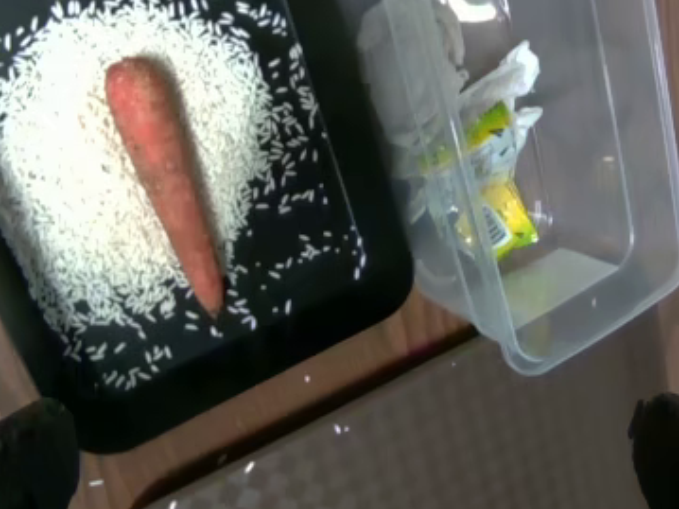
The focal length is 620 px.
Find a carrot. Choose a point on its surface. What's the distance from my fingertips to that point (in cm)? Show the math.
Where the fingertips would meet: at (344, 430), depth ~ 9.5 cm
Carrot: at (139, 87), depth ~ 26.9 cm
Forward = object depth - fingertip depth = 26.9 - 9.5 = 17.4 cm
Right of the fingertips ~ -9.2 cm
Down from the fingertips ~ -8.8 cm
Straight-line distance = sqrt(forward**2 + right**2 + down**2) = sqrt(17.4**2 + (-9.2)**2 + (-8.8)**2) = 21.6 cm
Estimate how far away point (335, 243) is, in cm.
35.1
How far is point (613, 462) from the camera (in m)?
0.480
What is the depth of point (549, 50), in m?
0.366
